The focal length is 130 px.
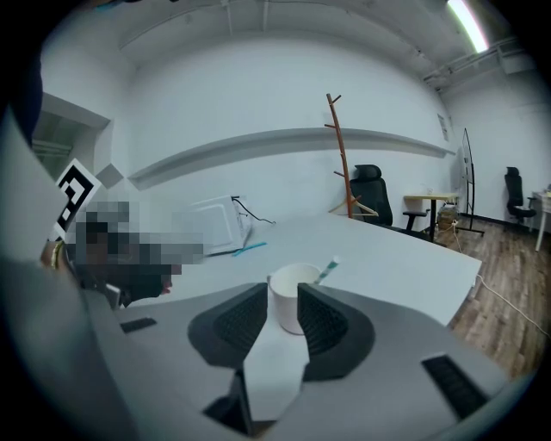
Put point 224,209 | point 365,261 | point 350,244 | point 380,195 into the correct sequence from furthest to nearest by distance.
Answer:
1. point 380,195
2. point 224,209
3. point 350,244
4. point 365,261

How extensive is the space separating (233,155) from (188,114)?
55.7cm

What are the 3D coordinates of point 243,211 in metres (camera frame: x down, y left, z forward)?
(-0.042, 0.188, 0.686)

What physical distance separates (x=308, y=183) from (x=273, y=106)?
745mm

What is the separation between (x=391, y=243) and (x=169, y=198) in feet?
5.296

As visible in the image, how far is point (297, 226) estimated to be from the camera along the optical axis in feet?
2.786

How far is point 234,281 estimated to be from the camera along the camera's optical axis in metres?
0.361

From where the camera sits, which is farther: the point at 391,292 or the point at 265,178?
the point at 265,178

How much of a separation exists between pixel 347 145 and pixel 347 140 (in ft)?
0.162

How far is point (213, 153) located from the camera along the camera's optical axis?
1.014 m

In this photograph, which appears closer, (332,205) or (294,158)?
(294,158)

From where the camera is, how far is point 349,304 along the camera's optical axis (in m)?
0.064

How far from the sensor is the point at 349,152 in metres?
1.166

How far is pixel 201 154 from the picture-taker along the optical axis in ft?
3.279

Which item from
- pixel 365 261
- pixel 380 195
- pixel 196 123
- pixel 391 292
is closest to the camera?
pixel 391 292

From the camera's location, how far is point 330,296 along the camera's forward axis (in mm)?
77

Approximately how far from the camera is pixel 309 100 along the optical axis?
0.897 metres

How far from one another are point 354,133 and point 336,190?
642 millimetres

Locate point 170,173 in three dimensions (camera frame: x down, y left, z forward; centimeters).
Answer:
(-43.2, 101.1, 98.6)

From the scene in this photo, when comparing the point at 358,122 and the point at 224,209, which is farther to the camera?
the point at 358,122

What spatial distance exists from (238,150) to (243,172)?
207 millimetres

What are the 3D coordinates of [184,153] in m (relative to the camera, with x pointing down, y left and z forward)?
(-0.560, 0.797, 0.901)

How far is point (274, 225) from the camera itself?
38.89 inches
